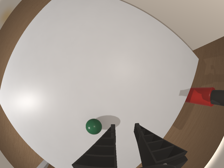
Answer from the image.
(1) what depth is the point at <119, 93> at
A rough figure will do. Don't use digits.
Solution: Twenty-five centimetres.
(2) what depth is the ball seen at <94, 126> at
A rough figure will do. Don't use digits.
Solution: Twenty centimetres.
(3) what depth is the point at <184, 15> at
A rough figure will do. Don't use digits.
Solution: Twenty-two centimetres.
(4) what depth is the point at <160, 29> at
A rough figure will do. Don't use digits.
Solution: Twenty-six centimetres.
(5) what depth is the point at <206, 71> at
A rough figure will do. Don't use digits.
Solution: One hundred fourteen centimetres.
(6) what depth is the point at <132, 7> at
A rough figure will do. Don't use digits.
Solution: Twenty-six centimetres.
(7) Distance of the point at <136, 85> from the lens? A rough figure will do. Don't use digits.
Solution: Twenty-five centimetres.
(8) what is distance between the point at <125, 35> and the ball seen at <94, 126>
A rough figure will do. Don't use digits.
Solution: Twenty-seven centimetres.
